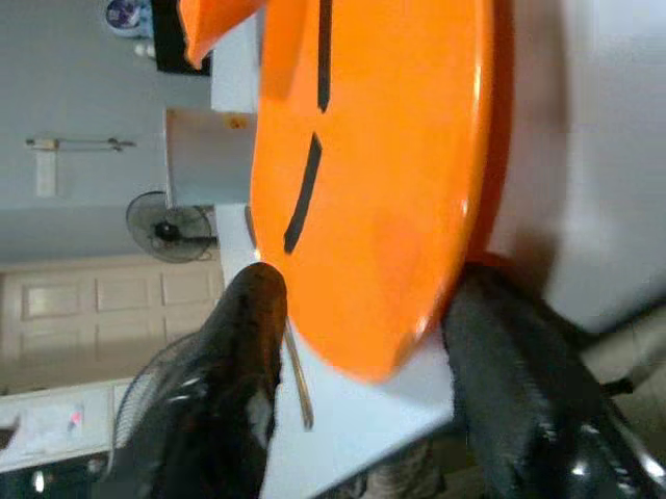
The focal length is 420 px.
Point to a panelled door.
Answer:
(73, 303)

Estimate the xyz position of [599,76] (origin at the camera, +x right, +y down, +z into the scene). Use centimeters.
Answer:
(4.6, -2.9, 7.2)

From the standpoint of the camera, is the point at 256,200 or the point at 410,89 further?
the point at 256,200

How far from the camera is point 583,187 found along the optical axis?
0.076 m

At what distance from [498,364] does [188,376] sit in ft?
0.162

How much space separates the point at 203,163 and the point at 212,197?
0.027m

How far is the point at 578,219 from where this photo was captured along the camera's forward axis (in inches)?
3.03

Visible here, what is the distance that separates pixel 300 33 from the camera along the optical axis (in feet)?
0.683

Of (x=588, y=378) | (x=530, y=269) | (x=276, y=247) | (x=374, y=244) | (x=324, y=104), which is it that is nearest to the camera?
(x=588, y=378)

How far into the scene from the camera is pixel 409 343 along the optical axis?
0.104 metres

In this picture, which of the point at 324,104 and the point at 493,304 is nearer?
the point at 493,304

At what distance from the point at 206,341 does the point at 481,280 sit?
0.054m

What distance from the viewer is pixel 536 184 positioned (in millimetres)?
83

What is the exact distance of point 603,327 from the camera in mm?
74

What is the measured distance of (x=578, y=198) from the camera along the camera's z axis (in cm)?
7.7

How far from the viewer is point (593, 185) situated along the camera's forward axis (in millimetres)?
74

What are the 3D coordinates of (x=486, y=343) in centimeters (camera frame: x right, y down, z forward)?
(2.7, 1.7, 7.4)

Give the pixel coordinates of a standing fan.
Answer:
(167, 224)
